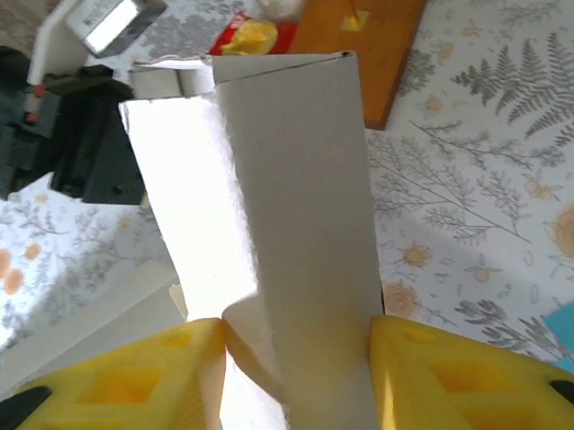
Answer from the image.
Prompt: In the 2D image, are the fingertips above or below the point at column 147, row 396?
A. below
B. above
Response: B

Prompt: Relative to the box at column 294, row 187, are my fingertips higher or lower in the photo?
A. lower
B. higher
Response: A

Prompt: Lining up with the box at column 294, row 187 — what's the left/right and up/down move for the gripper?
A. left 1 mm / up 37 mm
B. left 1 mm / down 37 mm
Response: A

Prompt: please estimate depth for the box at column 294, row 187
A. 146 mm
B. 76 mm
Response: B

